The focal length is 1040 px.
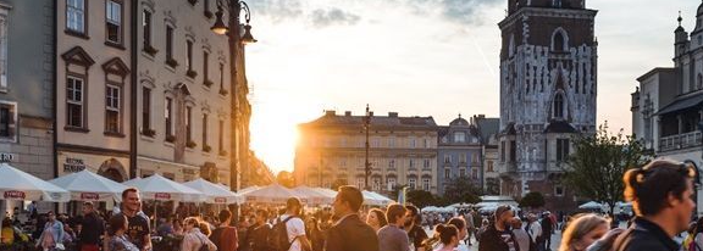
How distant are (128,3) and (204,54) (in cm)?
1201

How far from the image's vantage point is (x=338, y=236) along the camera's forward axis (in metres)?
9.06

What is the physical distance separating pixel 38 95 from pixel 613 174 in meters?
45.0

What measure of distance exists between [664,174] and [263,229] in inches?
541

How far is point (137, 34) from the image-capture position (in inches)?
1509

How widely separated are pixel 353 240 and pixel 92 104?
27.8 meters

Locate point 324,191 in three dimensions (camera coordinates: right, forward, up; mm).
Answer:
(-1126, 42724, -2723)

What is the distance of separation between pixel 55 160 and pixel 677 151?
1938 inches

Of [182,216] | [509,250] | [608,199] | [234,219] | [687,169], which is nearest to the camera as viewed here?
[687,169]

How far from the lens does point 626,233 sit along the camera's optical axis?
4496mm

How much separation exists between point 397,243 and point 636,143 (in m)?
61.5

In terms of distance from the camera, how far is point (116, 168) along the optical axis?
122 ft

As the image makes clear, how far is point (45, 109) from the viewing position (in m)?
32.9

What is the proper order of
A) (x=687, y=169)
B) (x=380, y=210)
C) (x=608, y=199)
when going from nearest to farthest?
(x=687, y=169) → (x=380, y=210) → (x=608, y=199)

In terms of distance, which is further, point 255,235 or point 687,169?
point 255,235

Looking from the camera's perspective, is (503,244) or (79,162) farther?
(79,162)

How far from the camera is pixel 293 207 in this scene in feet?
54.7

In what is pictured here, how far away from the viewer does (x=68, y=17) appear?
34040 mm

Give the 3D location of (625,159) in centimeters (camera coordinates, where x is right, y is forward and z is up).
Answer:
(1811, 6927, -222)

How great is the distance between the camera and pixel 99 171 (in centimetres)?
3589

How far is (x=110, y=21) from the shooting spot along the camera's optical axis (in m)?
36.9

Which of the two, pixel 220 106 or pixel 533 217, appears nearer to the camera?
pixel 533 217

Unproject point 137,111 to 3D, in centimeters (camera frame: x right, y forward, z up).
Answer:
(-788, 3835, 52)
